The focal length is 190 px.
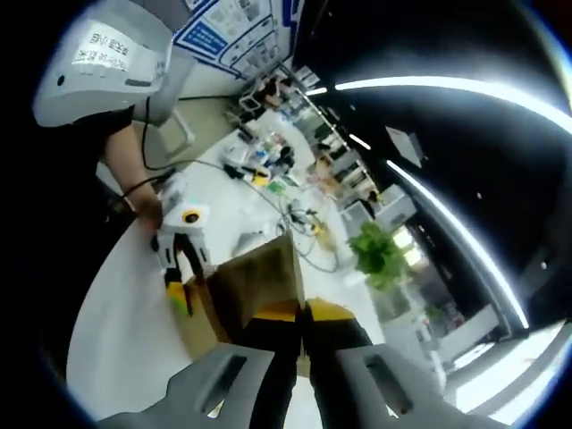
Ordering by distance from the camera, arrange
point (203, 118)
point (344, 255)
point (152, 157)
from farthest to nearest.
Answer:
point (203, 118), point (344, 255), point (152, 157)

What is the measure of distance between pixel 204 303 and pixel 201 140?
272.3 cm

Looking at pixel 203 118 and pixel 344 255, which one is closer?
pixel 344 255

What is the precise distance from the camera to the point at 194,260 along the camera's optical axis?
265mm

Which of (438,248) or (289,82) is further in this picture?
(438,248)

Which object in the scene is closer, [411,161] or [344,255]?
[344,255]

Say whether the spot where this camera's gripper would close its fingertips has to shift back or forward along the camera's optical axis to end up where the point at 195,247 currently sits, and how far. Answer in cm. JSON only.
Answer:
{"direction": "forward", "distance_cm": 14.8}

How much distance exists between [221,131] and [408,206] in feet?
17.087

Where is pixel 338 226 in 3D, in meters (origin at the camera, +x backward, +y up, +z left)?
(-1.491, -0.093, -0.300)

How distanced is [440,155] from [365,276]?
10.801 feet

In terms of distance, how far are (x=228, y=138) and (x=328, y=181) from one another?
973mm

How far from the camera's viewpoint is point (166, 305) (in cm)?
23.3

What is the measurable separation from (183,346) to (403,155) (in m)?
4.827

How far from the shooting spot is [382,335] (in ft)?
2.831

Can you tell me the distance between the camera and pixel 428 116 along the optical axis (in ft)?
7.611

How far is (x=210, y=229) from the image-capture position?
436 millimetres

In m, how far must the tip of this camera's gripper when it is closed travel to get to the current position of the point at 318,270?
0.676

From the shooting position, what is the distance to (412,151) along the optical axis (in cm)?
337.2

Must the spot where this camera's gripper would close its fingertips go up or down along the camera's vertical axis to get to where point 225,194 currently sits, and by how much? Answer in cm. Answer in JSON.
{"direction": "up", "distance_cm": 12.1}

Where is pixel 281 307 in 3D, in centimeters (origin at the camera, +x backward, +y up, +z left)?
(-10.2, -5.4, 1.1)

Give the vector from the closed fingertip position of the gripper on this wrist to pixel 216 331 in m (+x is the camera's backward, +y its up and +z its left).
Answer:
(-0.039, -0.074, 0.105)

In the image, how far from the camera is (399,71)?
6.718 ft

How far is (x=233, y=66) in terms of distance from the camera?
9.090 feet

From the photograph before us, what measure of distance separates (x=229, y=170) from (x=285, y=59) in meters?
5.980

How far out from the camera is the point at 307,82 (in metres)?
4.830

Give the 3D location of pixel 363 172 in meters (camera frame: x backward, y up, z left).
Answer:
(-5.942, 1.387, -2.073)

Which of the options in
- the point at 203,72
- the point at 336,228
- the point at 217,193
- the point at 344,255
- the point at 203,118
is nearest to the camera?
the point at 217,193
